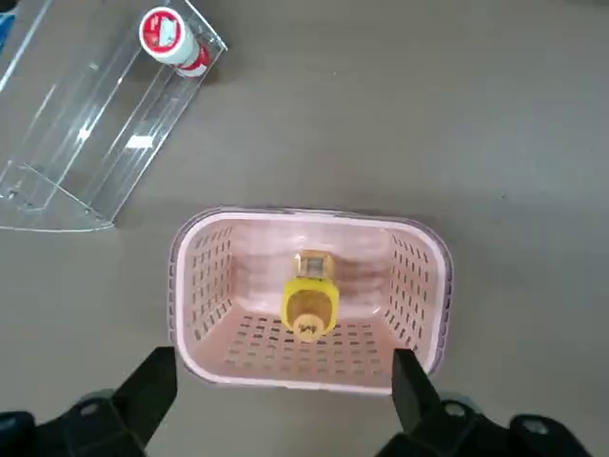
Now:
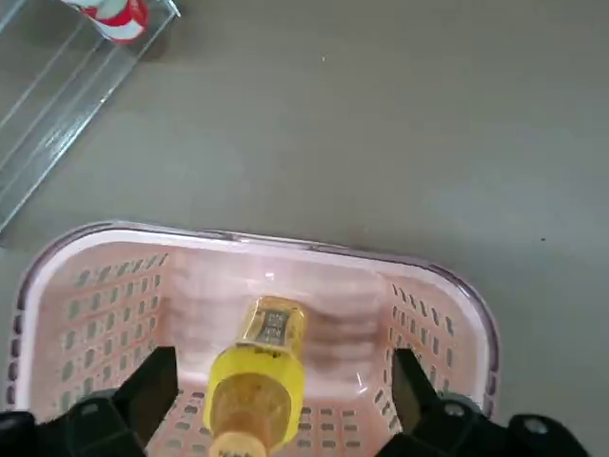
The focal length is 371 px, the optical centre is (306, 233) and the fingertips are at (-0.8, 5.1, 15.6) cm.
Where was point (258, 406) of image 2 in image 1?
[315, 304]
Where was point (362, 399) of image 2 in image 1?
[375, 316]
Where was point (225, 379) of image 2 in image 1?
[294, 293]
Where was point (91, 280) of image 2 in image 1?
[201, 244]
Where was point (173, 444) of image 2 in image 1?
[255, 344]
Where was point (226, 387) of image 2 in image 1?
[295, 297]
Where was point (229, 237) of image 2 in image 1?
[287, 212]
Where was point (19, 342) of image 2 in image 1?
[173, 280]
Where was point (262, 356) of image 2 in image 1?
[313, 281]
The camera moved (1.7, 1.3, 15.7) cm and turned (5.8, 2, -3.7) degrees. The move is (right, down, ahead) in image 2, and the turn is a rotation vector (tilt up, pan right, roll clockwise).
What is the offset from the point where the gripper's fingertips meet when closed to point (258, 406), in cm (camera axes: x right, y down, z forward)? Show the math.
Same point in image 1: (315, 304)
Lens distortion: small
Without the rotation = (315, 304) rotated by (-5.8, -2, 3.7) degrees = (296, 344)
Parallax in y = 344 − 406 = -62 px
Pixels from centre = 344 − 233 = 111 px
Depth = (focal length × move down − pixels from centre × move ahead) / parallax = (371 × 1.3 − 111 × 15.7) / (-62) = (482.3 − 1742.7) / (-62) = -1260.4 / (-62) = 20.3 cm
Right of the camera = (x − centre x) × depth / focal length = (258 − 306) × 20.3 / 371 = -2.6 cm
Down from the camera = (y − centre y) × depth / focal length = (406 − 233) × 20.3 / 371 = 9.5 cm
From the fingertips = (right, down, depth) − fingertips = (-2.6, 9.5, 20.3) − (-0.8, 5.1, 15.6) = (-1.8, 4.4, 4.7) cm
Between the fingers? no
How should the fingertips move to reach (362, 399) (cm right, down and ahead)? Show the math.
Same point in image 1: (375, 316)
Lens distortion: small
Without the rotation = (375, 316) rotated by (-5.8, -2, 3.7) degrees = (357, 360)
Parallax in y = 360 − 399 = -39 px
Pixels from centre = 360 − 233 = 127 px
Depth = (focal length × move down − pixels from centre × move ahead) / parallax = (371 × 1.3 − 127 × 15.7) / (-39) = (482.3 − 1993.9) / (-39) = -1511.6 / (-39) = 38.8 cm
Right of the camera = (x − centre x) × depth / focal length = (362 − 306) × 38.8 / 371 = 5.9 cm
Down from the camera = (y − centre y) × depth / focal length = (399 − 233) × 38.8 / 371 = 17.4 cm
From the fingertips = (right, down, depth) − fingertips = (5.9, 17.4, 38.8) − (-0.8, 5.1, 15.6) = (6.7, 12.3, 23.2) cm
Between the fingers? no
